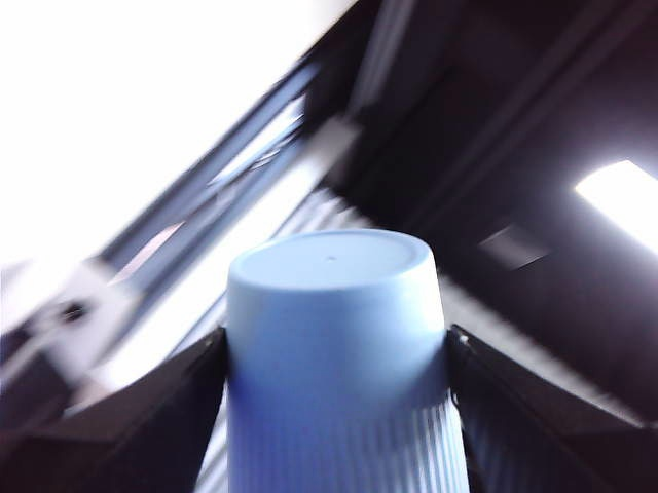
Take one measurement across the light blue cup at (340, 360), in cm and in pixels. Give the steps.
True span ≈ 5.4 cm
Edges: (231, 362), (444, 360)
Span in pixels = √((444 - 231)² + (362 - 360)²) = 213 px
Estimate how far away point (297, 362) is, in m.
0.104
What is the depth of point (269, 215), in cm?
291.4
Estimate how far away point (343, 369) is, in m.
0.103
